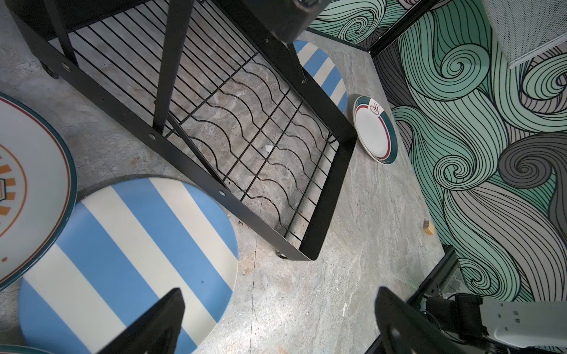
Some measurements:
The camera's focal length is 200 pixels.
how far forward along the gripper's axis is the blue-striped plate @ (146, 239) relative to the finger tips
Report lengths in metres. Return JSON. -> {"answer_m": 0.124}
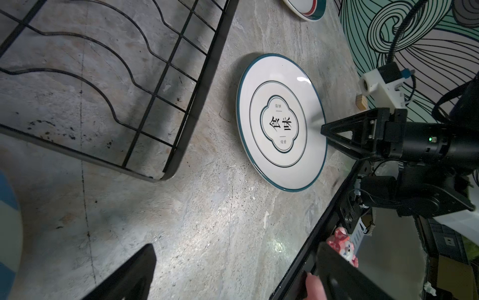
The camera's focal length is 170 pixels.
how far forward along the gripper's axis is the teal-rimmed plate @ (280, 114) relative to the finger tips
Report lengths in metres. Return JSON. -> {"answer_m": 0.214}
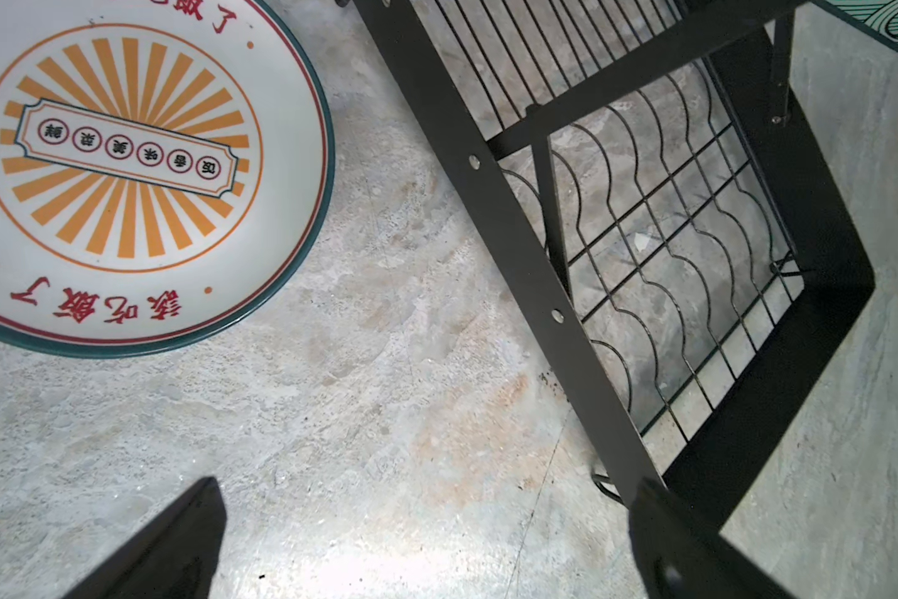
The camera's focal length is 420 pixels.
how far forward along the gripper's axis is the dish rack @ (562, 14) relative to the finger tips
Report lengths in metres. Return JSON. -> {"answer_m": 0.312}
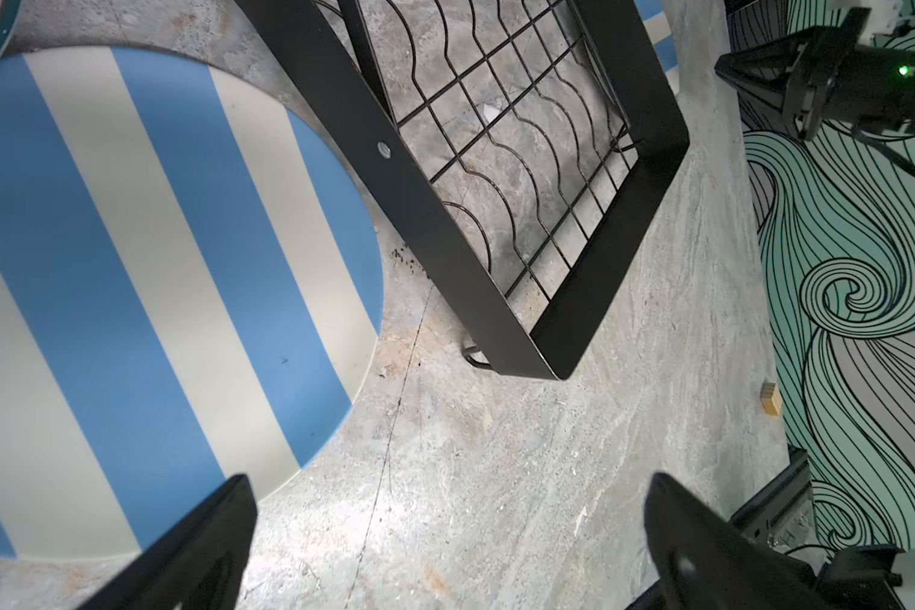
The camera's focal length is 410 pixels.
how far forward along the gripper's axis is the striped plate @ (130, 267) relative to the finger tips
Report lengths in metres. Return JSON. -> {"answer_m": 0.098}
